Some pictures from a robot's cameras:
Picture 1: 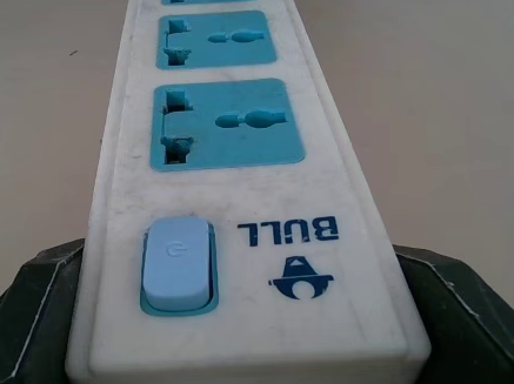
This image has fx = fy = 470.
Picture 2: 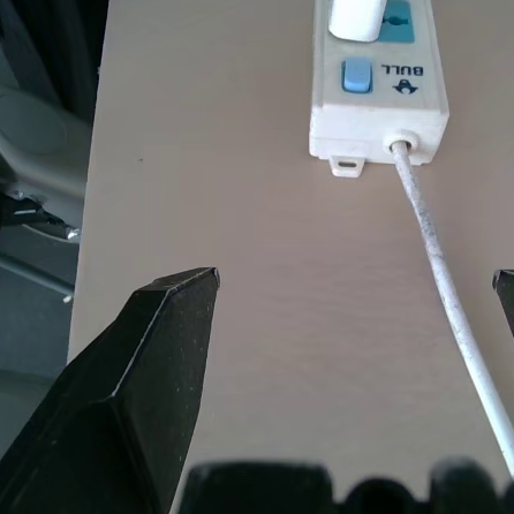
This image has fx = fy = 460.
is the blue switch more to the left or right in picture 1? left
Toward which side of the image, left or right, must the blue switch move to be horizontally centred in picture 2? left
